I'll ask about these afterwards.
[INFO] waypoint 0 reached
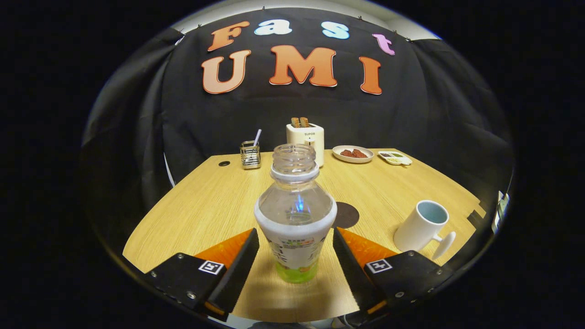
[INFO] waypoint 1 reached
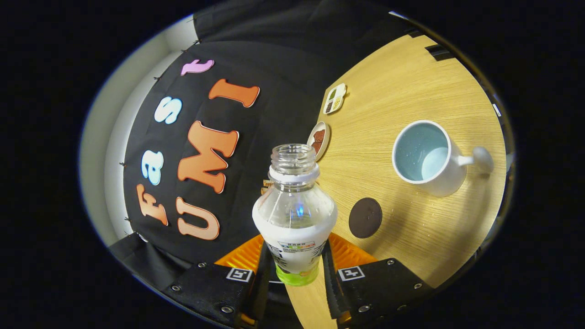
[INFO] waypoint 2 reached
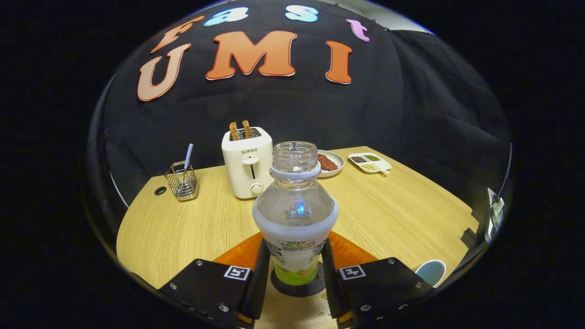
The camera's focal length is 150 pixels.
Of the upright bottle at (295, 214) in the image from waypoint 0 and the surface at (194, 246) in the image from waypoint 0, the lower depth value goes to the upright bottle at (295, 214) in the image from waypoint 0.
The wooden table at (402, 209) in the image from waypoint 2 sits 346 mm from the camera.
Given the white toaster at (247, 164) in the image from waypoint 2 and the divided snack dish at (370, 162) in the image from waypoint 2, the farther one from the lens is the divided snack dish.
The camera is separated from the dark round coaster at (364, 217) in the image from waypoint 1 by 306 mm.
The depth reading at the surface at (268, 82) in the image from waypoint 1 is 760 mm.
